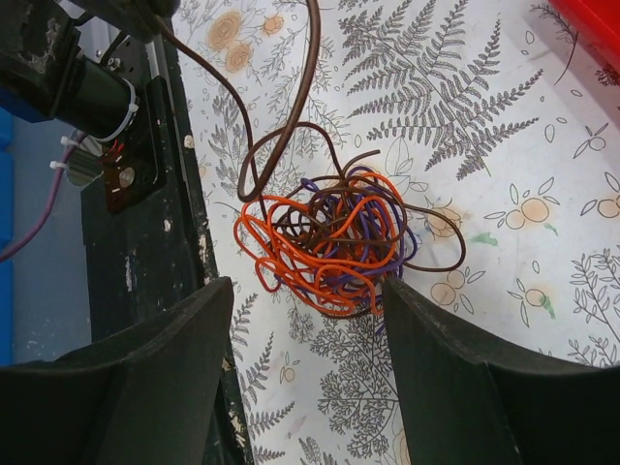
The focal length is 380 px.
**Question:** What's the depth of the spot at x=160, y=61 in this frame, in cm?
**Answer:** 38.0 centimetres or so.

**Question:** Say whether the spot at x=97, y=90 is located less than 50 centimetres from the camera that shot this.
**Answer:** Yes

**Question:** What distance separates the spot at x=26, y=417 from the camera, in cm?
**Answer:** Roughly 4.7 centimetres.

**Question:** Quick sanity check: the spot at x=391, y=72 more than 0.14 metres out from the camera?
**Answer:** Yes

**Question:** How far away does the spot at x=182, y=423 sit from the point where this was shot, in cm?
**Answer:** Estimated at 9.1 centimetres.

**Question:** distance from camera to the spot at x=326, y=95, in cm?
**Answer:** The depth is 26.5 centimetres.

